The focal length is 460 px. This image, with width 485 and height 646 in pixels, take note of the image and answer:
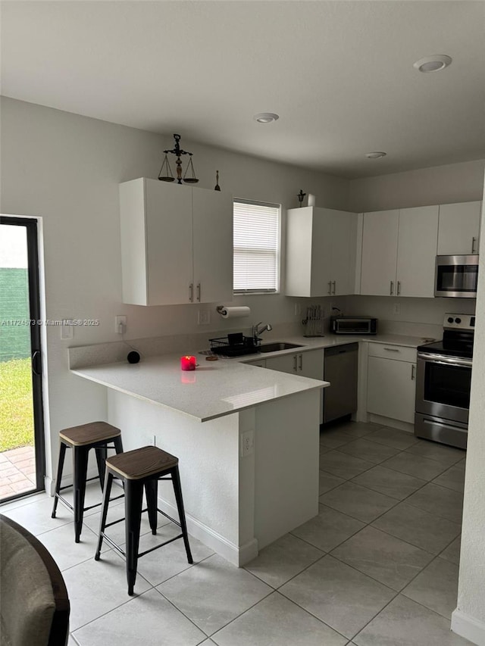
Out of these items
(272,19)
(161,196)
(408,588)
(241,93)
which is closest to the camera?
(272,19)

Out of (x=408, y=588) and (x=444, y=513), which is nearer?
(x=408, y=588)

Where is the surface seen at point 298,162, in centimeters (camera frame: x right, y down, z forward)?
(56, -159, 457)

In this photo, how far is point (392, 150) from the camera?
4062 mm

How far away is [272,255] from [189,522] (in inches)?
110

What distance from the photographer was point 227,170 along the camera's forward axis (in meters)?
4.15

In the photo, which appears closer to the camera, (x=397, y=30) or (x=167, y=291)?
(x=397, y=30)

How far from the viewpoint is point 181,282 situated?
11.5 feet

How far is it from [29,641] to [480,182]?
484 cm

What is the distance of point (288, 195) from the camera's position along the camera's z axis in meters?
4.75

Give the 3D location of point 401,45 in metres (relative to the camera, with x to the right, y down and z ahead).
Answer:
(0.74, -1.30, 2.17)

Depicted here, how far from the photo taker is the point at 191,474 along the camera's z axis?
2.78m

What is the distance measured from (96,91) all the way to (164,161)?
98 centimetres

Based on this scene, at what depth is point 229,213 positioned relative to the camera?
148 inches

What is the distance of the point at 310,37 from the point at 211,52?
1.59ft

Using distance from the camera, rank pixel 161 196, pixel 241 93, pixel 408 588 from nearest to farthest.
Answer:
pixel 408 588 < pixel 241 93 < pixel 161 196

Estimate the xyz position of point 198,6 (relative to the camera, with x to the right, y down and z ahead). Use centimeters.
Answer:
(-18, -127, 186)

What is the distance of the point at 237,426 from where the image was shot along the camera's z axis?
2426 millimetres

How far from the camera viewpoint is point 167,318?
3850 mm

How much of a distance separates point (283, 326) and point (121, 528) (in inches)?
103

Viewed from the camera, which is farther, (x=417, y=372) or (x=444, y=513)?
(x=417, y=372)

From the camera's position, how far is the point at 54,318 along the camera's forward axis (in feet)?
10.5

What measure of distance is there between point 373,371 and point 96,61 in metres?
3.67
